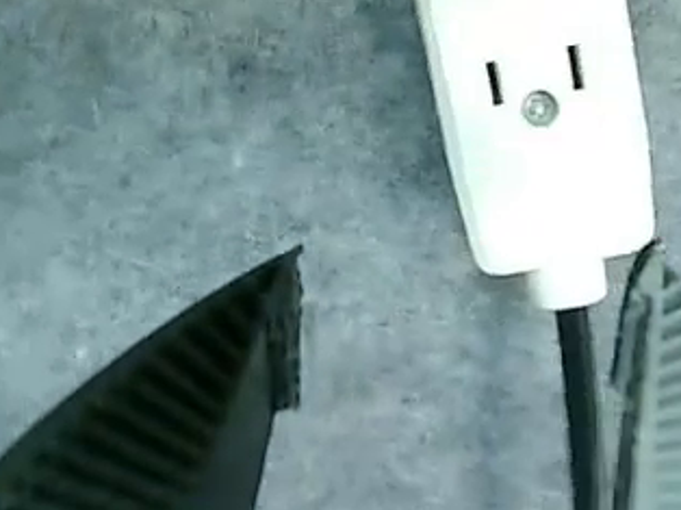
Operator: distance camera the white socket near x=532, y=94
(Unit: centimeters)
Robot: 14.1cm
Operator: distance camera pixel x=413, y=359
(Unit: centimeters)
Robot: 17.4cm
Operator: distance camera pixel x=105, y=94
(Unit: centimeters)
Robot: 16.6cm
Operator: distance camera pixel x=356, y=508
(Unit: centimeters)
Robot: 18.2cm
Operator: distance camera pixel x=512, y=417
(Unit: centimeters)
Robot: 17.6cm
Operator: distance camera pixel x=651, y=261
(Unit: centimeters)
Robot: 12.2cm
